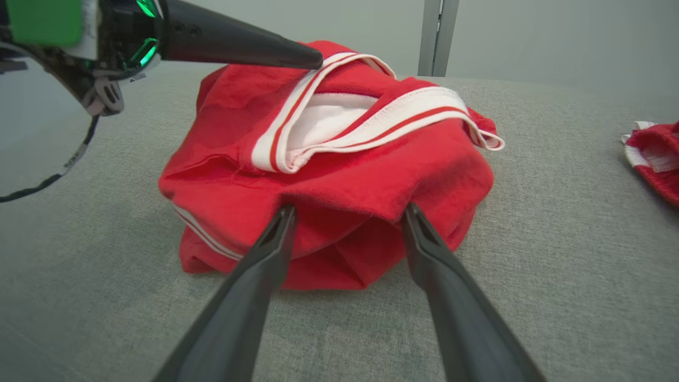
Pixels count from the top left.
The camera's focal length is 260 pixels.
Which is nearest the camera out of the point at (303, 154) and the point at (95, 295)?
point at (303, 154)
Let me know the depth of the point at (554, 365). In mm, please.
114
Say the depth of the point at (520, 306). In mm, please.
132
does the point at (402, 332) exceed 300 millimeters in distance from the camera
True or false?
False.
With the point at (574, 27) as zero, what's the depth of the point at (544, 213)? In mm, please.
-323
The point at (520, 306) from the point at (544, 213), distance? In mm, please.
72
